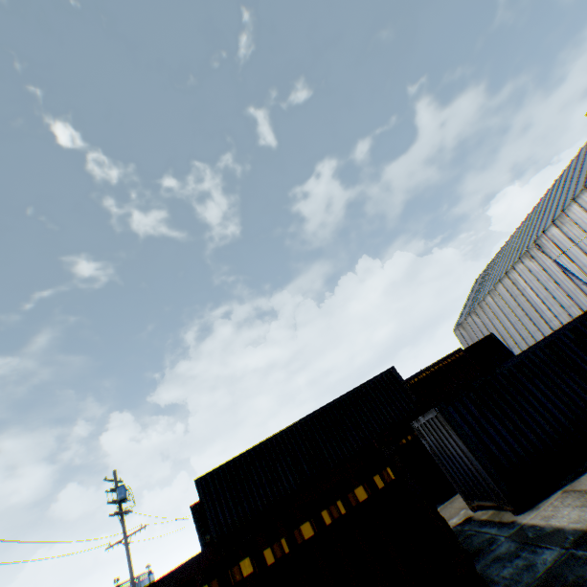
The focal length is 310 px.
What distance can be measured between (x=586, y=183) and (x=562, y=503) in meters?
32.3

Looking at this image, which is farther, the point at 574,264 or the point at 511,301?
the point at 511,301

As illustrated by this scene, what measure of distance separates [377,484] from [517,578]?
12.8ft

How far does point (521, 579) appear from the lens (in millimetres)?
5586

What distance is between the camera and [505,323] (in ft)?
133

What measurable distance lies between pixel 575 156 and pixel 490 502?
146ft

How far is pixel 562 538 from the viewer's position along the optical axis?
5.97m

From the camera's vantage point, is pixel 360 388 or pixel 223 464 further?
pixel 360 388

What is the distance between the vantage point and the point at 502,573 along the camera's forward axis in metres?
6.10

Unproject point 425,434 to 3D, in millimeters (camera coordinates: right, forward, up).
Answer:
(4620, 10798, -4912)

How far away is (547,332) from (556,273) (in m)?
7.19

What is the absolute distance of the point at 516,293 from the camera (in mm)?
37728

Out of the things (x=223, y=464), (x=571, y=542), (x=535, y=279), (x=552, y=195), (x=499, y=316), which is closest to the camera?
(x=571, y=542)

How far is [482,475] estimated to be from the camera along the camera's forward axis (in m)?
8.74

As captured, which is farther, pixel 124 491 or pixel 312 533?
pixel 124 491

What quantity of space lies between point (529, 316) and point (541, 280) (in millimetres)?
5047

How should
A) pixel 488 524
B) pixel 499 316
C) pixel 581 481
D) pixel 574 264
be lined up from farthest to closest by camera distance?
pixel 499 316
pixel 574 264
pixel 488 524
pixel 581 481

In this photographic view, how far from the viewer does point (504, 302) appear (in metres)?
39.8

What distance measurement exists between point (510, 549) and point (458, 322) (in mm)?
49985

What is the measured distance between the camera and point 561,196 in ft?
108

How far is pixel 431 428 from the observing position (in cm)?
1024

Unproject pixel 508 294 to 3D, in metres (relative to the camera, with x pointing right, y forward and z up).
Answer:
(27.12, 38.73, -0.12)

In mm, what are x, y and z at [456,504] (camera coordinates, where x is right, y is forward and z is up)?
(6163, 11743, -7964)
